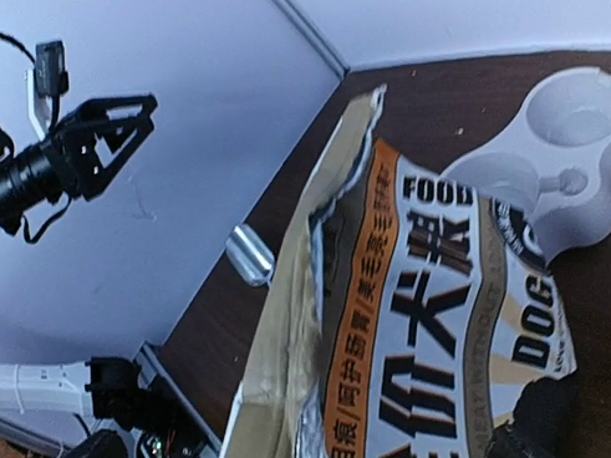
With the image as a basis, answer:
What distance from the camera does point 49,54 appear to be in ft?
1.011

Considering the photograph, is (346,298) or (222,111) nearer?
(346,298)

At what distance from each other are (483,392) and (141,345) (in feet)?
2.320

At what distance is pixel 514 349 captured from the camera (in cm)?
21.2

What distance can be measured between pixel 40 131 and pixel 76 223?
37.2 cm

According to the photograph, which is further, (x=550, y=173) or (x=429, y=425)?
(x=550, y=173)

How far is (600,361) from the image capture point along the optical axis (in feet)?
0.935

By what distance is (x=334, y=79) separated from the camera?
3.070 feet

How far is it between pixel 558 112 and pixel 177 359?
67.3 centimetres

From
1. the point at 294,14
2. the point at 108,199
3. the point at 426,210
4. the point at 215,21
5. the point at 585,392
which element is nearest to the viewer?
the point at 426,210

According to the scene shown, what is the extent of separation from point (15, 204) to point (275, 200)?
47.1 cm

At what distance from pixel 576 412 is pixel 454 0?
0.605 meters

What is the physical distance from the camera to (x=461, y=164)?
45.1cm

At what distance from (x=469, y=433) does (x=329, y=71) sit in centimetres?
87.8

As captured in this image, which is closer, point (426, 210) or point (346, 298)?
point (346, 298)

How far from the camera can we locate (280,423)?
16.1 centimetres

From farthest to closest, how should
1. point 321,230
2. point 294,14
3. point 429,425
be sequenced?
point 294,14
point 321,230
point 429,425

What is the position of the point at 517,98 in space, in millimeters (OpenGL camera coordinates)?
(292, 179, -515)

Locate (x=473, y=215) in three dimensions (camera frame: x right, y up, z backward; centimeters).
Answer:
(10.2, 0.8, -24.2)

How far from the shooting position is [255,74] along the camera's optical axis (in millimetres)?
816

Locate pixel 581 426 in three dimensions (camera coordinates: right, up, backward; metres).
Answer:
(0.225, -0.159, -0.266)

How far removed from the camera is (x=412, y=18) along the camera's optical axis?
674 millimetres

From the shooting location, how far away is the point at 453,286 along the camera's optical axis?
0.217 metres
